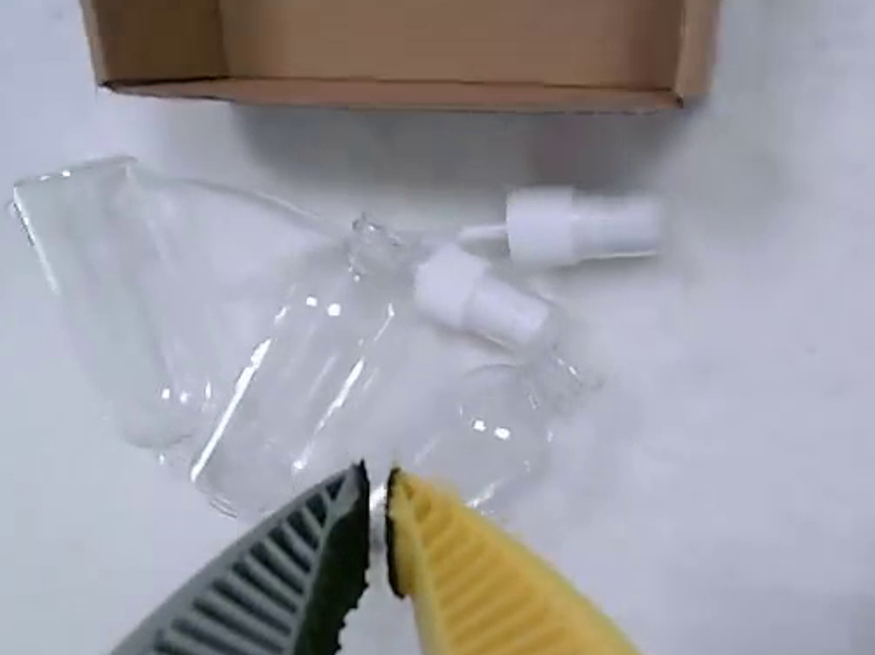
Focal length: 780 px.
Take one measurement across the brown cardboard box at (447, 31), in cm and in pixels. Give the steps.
Physical span ≈ 15.3 cm
Edges: (88, 31), (713, 31)
Span in the image = 713 - 88 = 625 px
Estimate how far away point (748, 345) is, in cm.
22.2
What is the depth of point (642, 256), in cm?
22.5
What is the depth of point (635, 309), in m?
0.230
